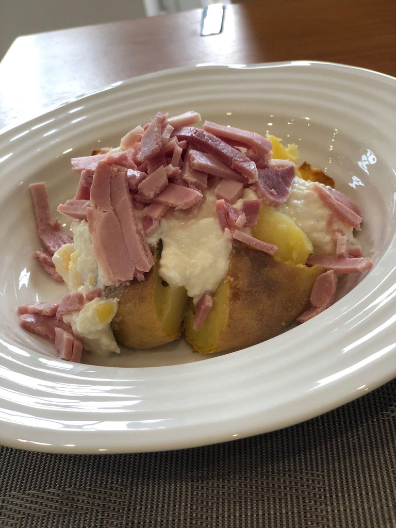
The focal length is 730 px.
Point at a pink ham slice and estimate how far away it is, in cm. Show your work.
Position in the image: (115, 227)
Endpoints: (102, 162), (127, 280)
Size in pixels = √((127 − 102)² + (280 − 162)²) = 121 px
Real size ≈ 5.5 cm
Depth = focal length × real size / size in pixels = 730 × 5.5 / 121 = 33.2 cm
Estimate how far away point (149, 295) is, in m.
0.33
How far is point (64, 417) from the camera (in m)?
0.28
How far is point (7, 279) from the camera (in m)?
0.39
